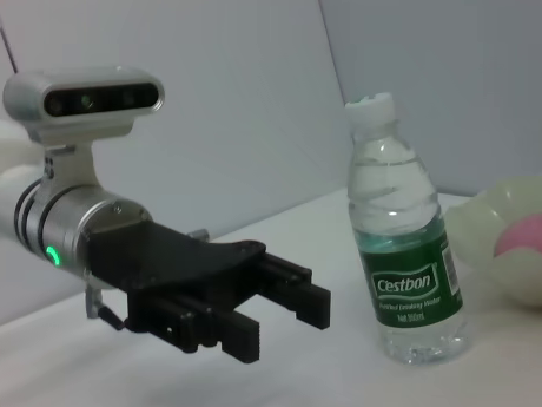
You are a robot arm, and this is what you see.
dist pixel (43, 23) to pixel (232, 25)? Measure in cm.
23.2 centimetres

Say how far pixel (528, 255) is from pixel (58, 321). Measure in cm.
51.7 centimetres

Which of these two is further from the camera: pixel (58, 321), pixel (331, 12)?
pixel (331, 12)

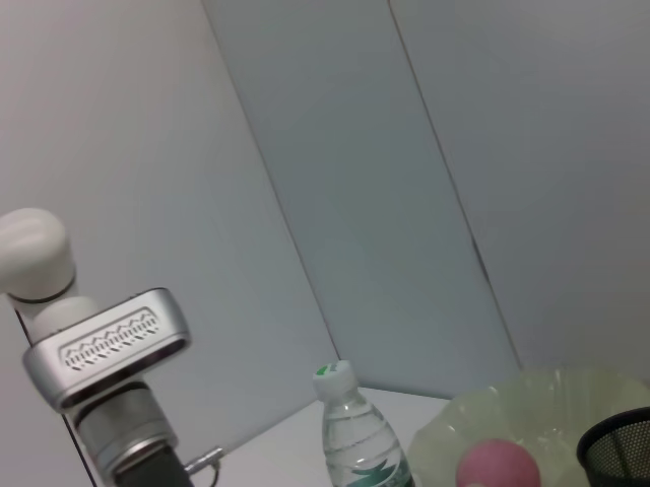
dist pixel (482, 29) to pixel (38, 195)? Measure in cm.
58.5 centimetres

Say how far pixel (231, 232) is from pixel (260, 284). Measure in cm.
9.2 centimetres

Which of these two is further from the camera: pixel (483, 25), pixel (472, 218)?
pixel (472, 218)

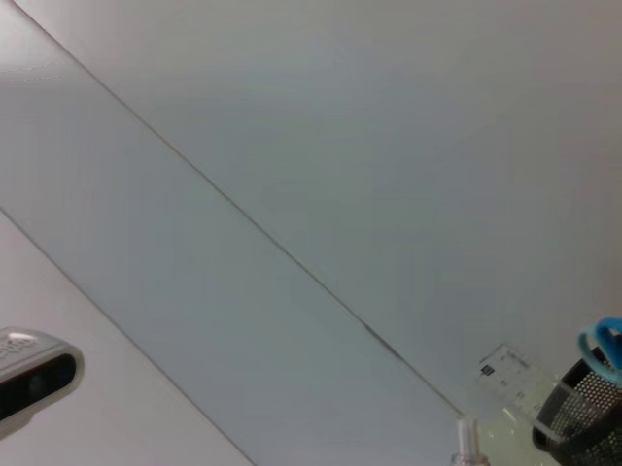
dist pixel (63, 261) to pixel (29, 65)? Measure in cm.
31.0 centimetres

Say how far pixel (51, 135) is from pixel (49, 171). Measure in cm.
6.6 centimetres

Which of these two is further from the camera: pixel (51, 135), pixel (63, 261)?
pixel (63, 261)

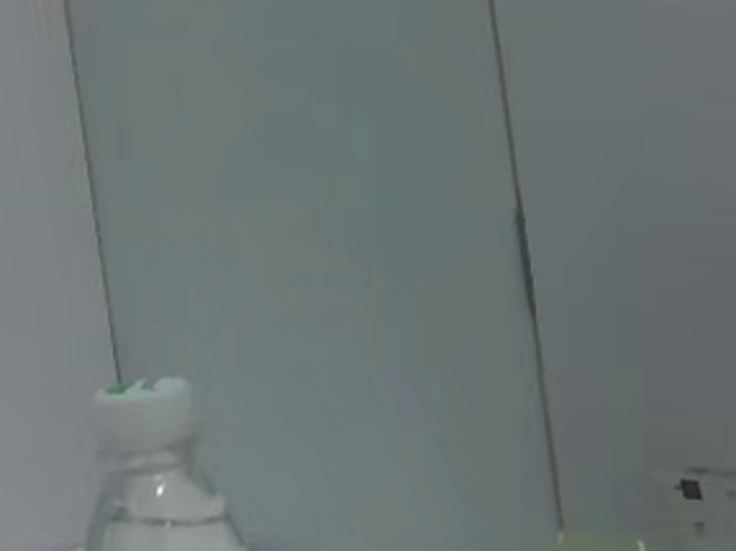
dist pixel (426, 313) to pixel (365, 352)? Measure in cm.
5.6 centimetres

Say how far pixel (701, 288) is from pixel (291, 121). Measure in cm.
27.7 centimetres

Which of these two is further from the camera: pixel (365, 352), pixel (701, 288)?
pixel (365, 352)

